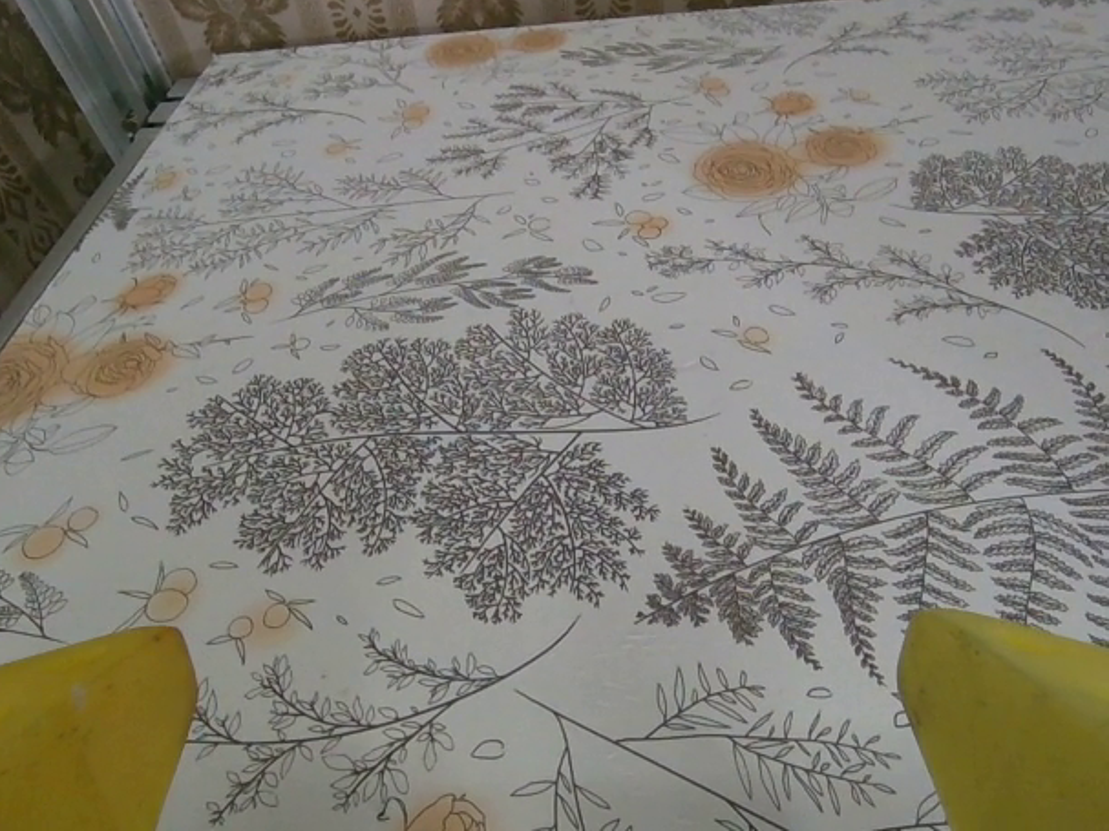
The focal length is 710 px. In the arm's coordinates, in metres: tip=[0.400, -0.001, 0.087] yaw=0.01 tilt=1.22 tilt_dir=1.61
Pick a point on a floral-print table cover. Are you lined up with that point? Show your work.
Floral-print table cover: pixel (543, 397)
Where the gripper would land, going straight down: (575, 799)
Offset right in the image ≈ -0.004 m
Offset up in the image ≈ 0.109 m
Image right, in the arm's axes = (cos(yaw), sin(yaw)) = (cos(0.01), sin(0.01)) = (1.000, 0.010)
Image up, in the arm's axes = (-sin(yaw), cos(yaw)) = (-0.010, 1.000)
Move = offset right × image right + offset up × image up = -0.004 × (1.000, 0.010) + 0.109 × (-0.010, 1.000) = (-0.005, 0.109) m
New position = tip + move = (0.400, -0.001) + (-0.005, 0.109) = (0.395, 0.108) m
Distance to move = √((-0.005)² + 0.109²) = 0.109 m
Lined up (within 0.02 m)? 0.109 ≥ 0.02, so no
